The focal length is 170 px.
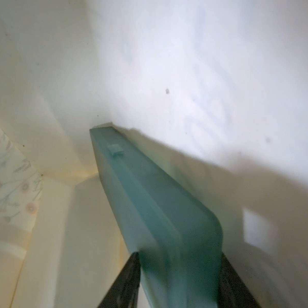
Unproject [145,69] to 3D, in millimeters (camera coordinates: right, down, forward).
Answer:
(-4, -38, 86)

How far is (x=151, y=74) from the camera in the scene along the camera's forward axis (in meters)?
0.08

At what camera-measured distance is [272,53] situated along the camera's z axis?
39 mm

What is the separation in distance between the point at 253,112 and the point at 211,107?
0.59 inches

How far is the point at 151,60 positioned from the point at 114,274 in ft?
0.61

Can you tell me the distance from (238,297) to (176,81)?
79 mm

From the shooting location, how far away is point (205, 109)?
0.06 meters

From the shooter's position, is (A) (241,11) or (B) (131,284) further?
(B) (131,284)

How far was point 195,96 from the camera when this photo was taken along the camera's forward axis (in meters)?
0.06

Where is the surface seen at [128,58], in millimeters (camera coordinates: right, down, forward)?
(-13, -47, 95)

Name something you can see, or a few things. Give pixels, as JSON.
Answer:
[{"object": "dark green pencil case", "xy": [151, 199]}]

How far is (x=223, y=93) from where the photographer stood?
5.3 centimetres

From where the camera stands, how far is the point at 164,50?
0.221 feet

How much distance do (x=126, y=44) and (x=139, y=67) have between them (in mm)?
14

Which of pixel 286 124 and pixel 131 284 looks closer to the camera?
pixel 286 124

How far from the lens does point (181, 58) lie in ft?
0.20

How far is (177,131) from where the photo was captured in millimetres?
83
